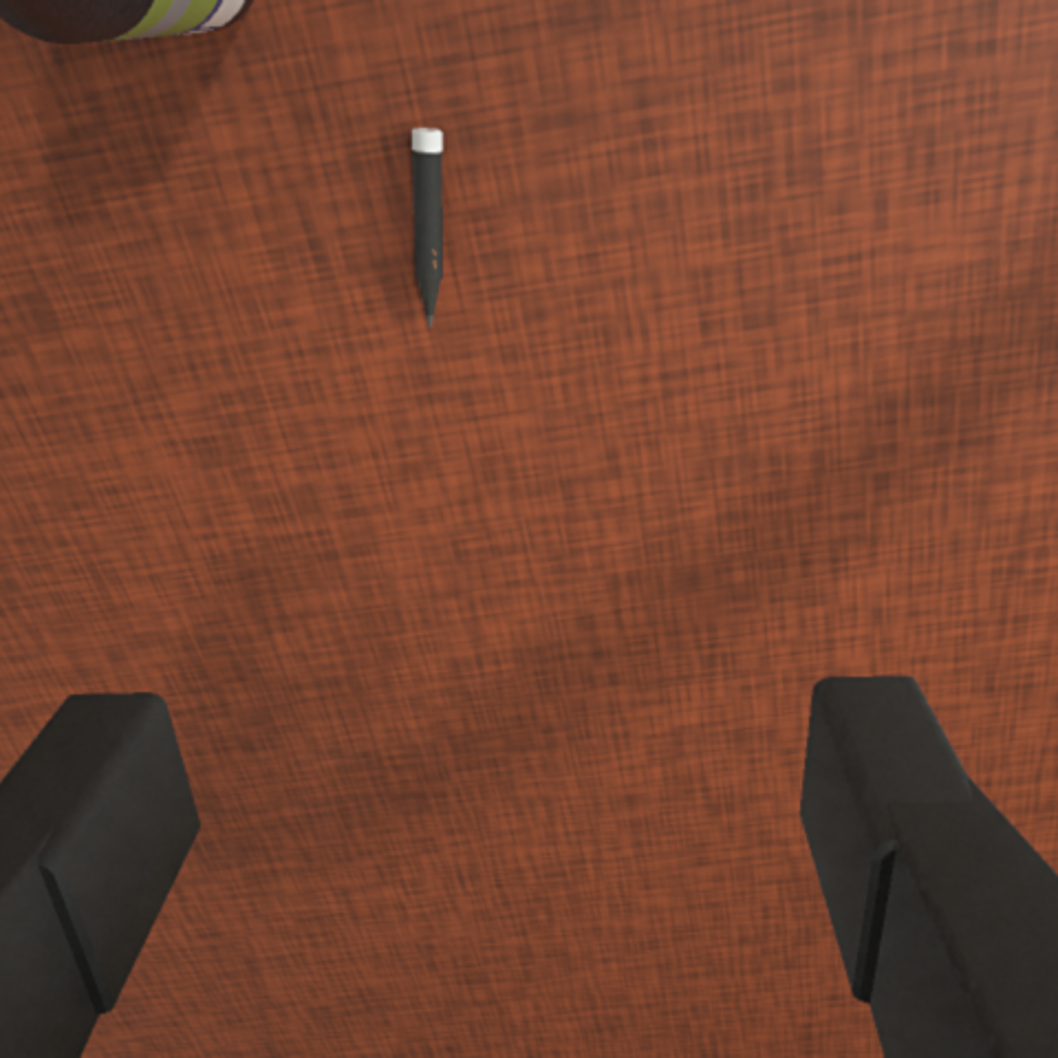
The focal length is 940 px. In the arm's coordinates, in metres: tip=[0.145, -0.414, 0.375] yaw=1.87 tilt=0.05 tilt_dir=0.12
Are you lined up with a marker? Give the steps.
Marker: at (428, 214)
Going straight down, the gripper lands at: (566, 142)
Gap right in the image ~ -0.074 m
Gap up in the image ~ -0.032 m
Image right, in the arm's axes = (cos(yaw), sin(yaw)) = (cos(1.87), sin(1.87)) = (-0.295, 0.956)
Image up, in the arm's axes = (-sin(yaw), cos(yaw)) = (-0.956, -0.295)
Move = gap right * image right + gap up * image up = -0.074 * (-0.295, 0.956) + (-0.032) * (-0.956, -0.295) = (0.052, -0.061) m
Target = tip + move = (0.145, -0.414) + (0.052, -0.061) = (0.197, -0.475) m
Distance to move = sqrt(0.052**2 + (-0.061)**2) = 0.080 m
Lined up (within 0.02 m)? 0.080 >= 0.02, so no
